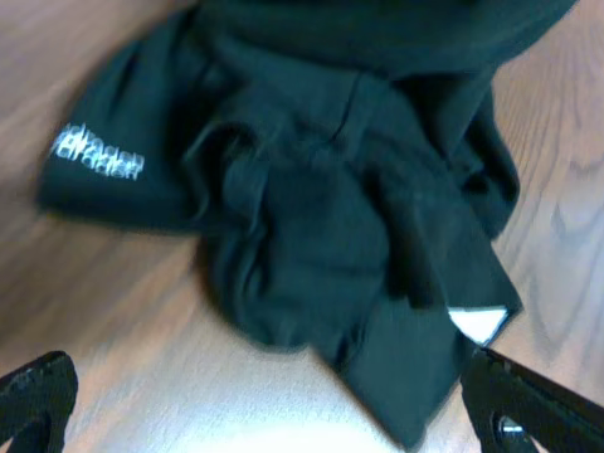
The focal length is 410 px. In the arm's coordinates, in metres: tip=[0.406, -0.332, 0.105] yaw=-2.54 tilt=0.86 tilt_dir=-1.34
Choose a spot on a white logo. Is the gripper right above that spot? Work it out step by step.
White logo: pixel (79, 146)
Where the gripper would land: (177, 367)
Offset right in the image ≈ -0.056 m
Offset up in the image ≈ 0.095 m
Image right, in the arm's axes = (cos(yaw), sin(yaw)) = (cos(-2.54), sin(-2.54)) = (-0.824, -0.566)
Image up, in the arm's axes = (-sin(yaw), cos(yaw)) = (0.566, -0.824)
Move = offset right × image right + offset up × image up = -0.056 × (-0.824, -0.566) + 0.095 × (0.566, -0.824) = (0.100, -0.047) m
Goal = tip + move = (0.406, -0.332) + (0.100, -0.047) = (0.506, -0.379) m
Length of the move = √(0.100² + (-0.047)²) = 0.110 m
Lined up (within 0.02 m)? 0.110 ≥ 0.02, so no
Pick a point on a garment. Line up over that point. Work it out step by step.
Garment: pixel (306, 146)
Where the gripper would land: (177, 367)
Offset right in the image ≈ 0.049 m
Offset up in the image ≈ 0.106 m
Image right, in the arm's axes = (cos(yaw), sin(yaw)) = (cos(-2.54), sin(-2.54)) = (-0.824, -0.566)
Image up, in the arm's axes = (-sin(yaw), cos(yaw)) = (0.566, -0.824)
Move = offset right × image right + offset up × image up = 0.049 × (-0.824, -0.566) + 0.106 × (0.566, -0.824) = (0.020, -0.115) m
Goal = tip + move = (0.406, -0.332) + (0.020, -0.115) = (0.426, -0.447) m
Length of the move = √(0.020² + (-0.115)²) = 0.117 m
Lined up before the move (within 0.02 m)? 0.117 ≥ 0.02, so no
